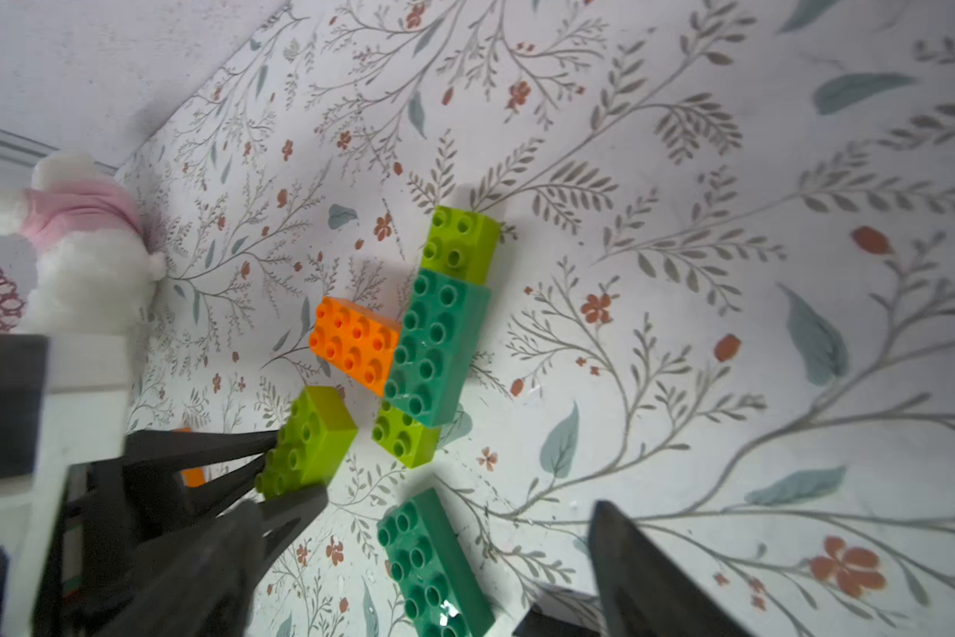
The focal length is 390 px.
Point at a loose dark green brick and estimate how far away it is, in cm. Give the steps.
Position in the image: (434, 576)
Endpoints: (401, 592), (467, 560)
Apparent span = sqrt((467 - 401)^2 + (592 - 560)^2) = 73 px
True span ≈ 3.7 cm
Depth = focal length * true span / apparent span = 390 * 3.7 / 73 = 19.8 cm
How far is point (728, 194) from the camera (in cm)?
14.9
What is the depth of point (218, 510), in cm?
20.5
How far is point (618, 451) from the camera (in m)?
0.16
